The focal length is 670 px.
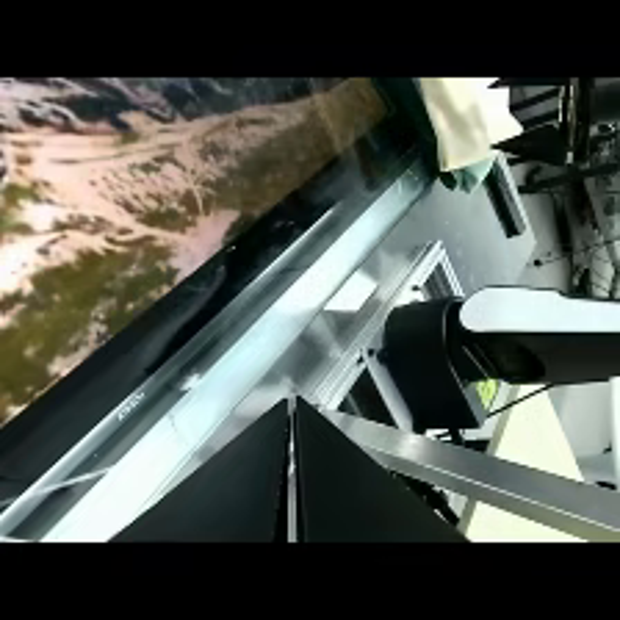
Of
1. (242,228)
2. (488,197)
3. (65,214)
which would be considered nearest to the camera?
(65,214)

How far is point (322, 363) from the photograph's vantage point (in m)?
0.649

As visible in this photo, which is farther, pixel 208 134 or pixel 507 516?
pixel 507 516

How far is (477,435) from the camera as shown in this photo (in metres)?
0.819

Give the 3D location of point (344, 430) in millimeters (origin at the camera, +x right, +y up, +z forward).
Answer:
(45, -89, 542)

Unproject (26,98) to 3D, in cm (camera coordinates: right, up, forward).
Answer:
(-17.3, 14.7, 43.7)

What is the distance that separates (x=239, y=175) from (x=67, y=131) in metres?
0.171

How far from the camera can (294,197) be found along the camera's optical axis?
0.657 meters

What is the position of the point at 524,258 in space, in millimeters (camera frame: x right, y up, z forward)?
(390, 103, 1101)

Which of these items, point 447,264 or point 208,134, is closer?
point 208,134

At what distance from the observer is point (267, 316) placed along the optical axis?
0.595 m

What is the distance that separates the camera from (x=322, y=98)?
70.6 centimetres

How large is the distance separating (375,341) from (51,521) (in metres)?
0.373

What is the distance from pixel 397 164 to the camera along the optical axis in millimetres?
811

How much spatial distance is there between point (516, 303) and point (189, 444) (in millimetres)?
319

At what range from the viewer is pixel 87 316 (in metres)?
0.459

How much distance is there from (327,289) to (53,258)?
0.301m

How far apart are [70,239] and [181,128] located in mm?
149

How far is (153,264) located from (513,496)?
0.989 feet

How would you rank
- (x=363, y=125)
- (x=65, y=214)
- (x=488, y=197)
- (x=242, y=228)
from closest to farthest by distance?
1. (x=65, y=214)
2. (x=242, y=228)
3. (x=363, y=125)
4. (x=488, y=197)

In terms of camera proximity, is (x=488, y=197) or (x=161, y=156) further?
(x=488, y=197)

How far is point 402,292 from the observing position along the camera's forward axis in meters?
0.742

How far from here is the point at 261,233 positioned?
61.4 cm
